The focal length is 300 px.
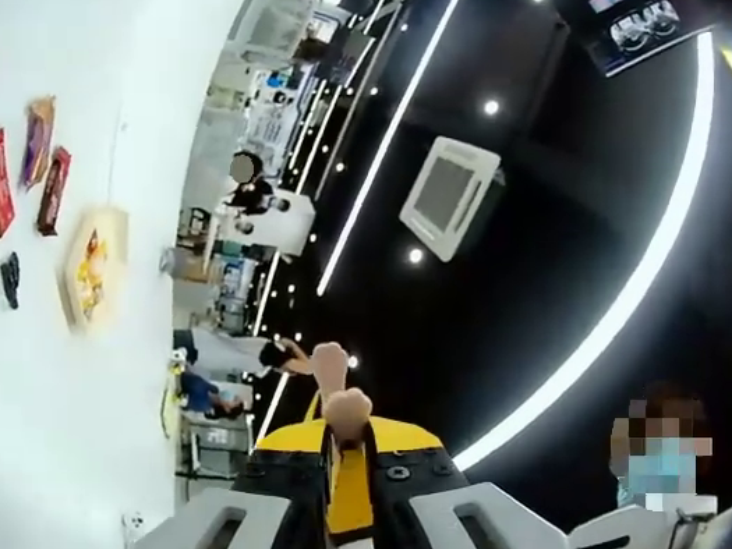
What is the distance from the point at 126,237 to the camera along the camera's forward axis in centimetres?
38.9

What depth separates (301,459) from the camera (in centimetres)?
7.1

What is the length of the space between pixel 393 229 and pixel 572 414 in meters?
2.675

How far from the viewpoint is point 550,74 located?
1769mm

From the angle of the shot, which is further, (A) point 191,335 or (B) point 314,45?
(B) point 314,45

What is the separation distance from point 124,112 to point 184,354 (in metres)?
1.336

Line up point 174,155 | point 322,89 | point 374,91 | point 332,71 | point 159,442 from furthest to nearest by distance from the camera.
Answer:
point 322,89 → point 374,91 → point 332,71 → point 159,442 → point 174,155

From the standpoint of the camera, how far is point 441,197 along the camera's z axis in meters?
2.417

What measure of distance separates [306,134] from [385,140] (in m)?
2.848

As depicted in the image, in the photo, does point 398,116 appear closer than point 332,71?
No

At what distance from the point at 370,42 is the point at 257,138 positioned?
381.6cm

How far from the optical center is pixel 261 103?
4.906 meters

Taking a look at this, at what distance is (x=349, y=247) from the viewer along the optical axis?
4.229 metres

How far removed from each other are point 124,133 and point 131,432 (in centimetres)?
74.0

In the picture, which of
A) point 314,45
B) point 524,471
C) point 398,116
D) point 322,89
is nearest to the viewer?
point 314,45

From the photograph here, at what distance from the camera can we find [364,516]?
97mm

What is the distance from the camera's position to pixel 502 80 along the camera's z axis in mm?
2212

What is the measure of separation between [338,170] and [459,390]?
423.2 centimetres

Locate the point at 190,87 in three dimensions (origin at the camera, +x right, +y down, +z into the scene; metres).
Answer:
(-0.445, -0.499, 0.557)

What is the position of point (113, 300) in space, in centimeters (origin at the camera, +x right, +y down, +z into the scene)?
(-45.7, 4.4, 39.2)

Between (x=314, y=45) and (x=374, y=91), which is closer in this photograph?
(x=314, y=45)

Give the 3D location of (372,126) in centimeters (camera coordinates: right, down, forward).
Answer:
(14.9, -239.3, 435.8)

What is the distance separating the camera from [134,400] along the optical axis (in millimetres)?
576
